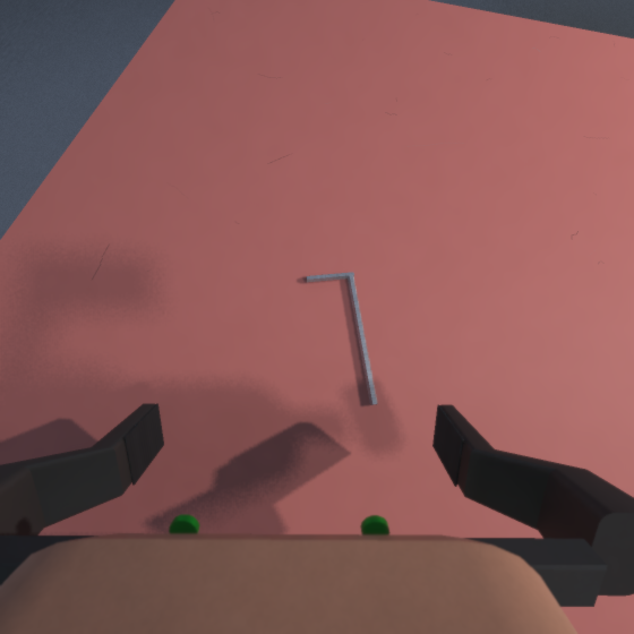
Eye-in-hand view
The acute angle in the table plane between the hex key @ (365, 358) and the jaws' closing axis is 83°.
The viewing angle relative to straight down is 21°.
